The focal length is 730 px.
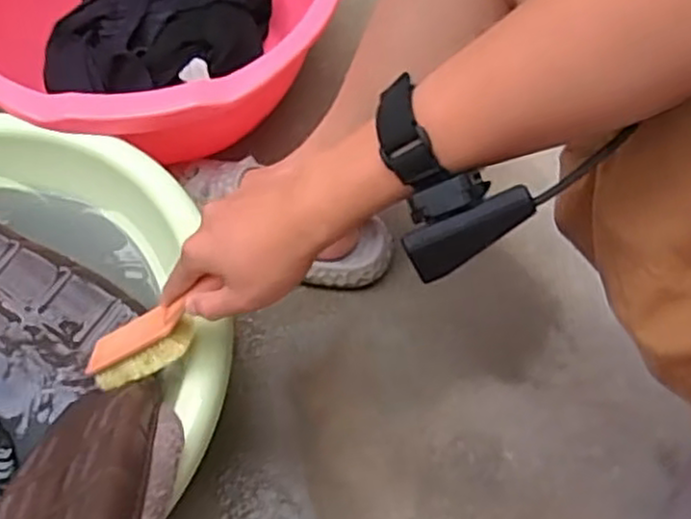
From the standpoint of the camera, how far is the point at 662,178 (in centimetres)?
42.8

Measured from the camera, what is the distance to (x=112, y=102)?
0.685m

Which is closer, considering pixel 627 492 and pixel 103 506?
pixel 103 506

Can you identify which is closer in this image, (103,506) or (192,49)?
(103,506)

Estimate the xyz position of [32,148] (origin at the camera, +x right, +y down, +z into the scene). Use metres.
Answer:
(-0.322, -0.114, 0.704)

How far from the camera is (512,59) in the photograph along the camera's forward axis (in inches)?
13.83

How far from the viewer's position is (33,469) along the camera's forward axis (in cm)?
52.4

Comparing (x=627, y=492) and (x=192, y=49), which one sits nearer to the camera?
(x=627, y=492)

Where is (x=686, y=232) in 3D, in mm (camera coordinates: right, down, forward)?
(183, -17, 424)

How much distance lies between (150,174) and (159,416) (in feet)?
0.827

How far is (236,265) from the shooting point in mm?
461

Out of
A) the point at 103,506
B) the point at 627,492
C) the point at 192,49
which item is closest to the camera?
the point at 103,506

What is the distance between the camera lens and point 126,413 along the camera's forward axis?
537 millimetres

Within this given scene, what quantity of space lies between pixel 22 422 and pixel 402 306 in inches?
15.67

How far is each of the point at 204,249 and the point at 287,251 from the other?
6.7 centimetres

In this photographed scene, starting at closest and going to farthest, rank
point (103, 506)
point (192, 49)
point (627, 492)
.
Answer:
1. point (103, 506)
2. point (627, 492)
3. point (192, 49)

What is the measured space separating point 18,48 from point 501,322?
29.54 inches

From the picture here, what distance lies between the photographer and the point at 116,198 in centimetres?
70.9

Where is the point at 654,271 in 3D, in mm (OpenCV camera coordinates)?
(176, 5, 450)

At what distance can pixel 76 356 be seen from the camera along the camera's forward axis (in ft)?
2.124

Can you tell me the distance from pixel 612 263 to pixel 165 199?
408 mm

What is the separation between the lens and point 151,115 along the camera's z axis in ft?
2.234

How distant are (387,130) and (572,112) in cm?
9.2
